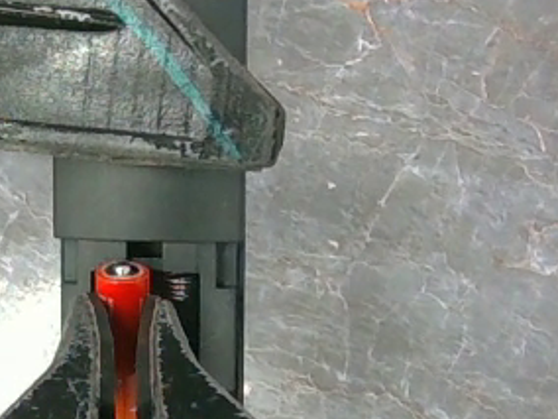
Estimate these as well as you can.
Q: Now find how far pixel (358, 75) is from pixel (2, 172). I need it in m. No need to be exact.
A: 0.17 metres
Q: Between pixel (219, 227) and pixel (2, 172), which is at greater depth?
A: Pixel (2, 172)
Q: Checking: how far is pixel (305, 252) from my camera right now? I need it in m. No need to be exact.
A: 0.34 metres
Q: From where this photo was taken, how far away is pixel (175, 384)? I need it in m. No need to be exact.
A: 0.10 metres
